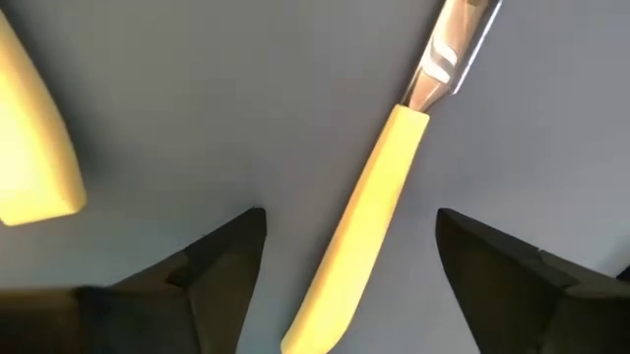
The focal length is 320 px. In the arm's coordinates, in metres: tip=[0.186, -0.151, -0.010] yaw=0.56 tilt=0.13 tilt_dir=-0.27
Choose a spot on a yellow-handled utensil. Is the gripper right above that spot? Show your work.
Yellow-handled utensil: pixel (363, 218)
Going straight down, the gripper lands at: (347, 231)
Gap right in the image ≈ 0.003 m
Gap up in the image ≈ 0.011 m
Image right, in the arm's axes = (cos(yaw), sin(yaw)) = (cos(0.56), sin(0.56)) = (0.847, 0.531)
Image up, in the arm's axes = (-sin(yaw), cos(yaw)) = (-0.531, 0.847)
Move = gap right · image right + gap up · image up = 0.003 · (0.847, 0.531) + 0.011 · (-0.531, 0.847) = (-0.003, 0.011) m
New position = tip + move = (0.186, -0.151) + (-0.003, 0.011) = (0.183, -0.140) m
Length of the move = √((-0.003)² + 0.011²) = 0.011 m
Lined up (within 0.02 m)? 0.011 < 0.02, so yes
